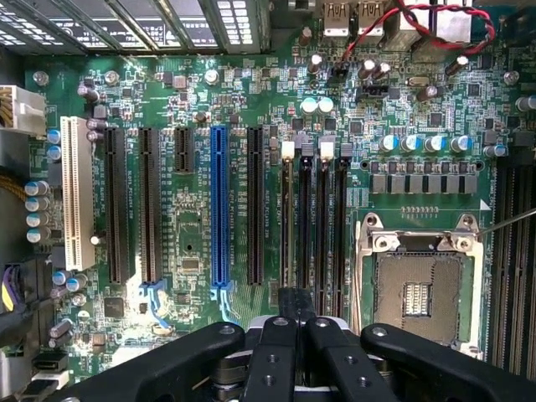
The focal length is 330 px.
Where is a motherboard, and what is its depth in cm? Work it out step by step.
Location: (216, 182)
Edges: (30, 210), (494, 184)
Apparent size = sqrt((494 - 30)^2 + (210 - 184)^2) = 465 px
Physical size ≈ 26.7 cm
Depth = focal length * physical size / apparent size = 330 * 26.7 / 465 = 18.9 cm
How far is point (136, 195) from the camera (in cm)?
19.2
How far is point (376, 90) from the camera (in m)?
0.18
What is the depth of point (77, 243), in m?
0.18
